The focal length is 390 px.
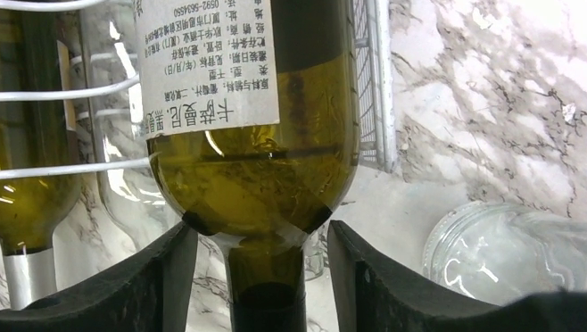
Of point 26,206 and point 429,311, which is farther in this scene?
point 26,206

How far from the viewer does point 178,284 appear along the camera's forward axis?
0.377 ft

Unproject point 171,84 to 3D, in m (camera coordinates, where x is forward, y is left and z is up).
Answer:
(0.109, 0.034, 0.023)

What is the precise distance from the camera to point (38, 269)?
24.5 centimetres

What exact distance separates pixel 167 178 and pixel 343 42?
0.068 metres

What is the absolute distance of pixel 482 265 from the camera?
27.3 centimetres

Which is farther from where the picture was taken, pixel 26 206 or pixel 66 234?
pixel 66 234

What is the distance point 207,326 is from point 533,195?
10.00 inches

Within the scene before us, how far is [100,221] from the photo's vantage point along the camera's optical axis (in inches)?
11.59

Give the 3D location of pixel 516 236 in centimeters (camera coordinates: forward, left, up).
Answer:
(27.0, -15.4, -4.9)

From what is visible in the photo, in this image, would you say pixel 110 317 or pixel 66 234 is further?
pixel 66 234

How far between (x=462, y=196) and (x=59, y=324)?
269 mm

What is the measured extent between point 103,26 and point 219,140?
242 mm

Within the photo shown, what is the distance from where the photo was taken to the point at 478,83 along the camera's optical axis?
272 mm

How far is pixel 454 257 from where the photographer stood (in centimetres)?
27.4

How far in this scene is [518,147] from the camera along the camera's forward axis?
0.271 meters

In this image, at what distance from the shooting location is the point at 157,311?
0.312 ft

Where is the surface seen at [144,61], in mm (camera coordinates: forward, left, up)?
(117, 46, 32)

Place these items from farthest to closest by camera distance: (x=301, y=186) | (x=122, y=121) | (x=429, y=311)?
(x=122, y=121) → (x=301, y=186) → (x=429, y=311)

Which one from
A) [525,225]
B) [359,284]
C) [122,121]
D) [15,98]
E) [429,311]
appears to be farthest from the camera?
[122,121]

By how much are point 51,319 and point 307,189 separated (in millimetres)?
74

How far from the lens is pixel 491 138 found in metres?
0.272
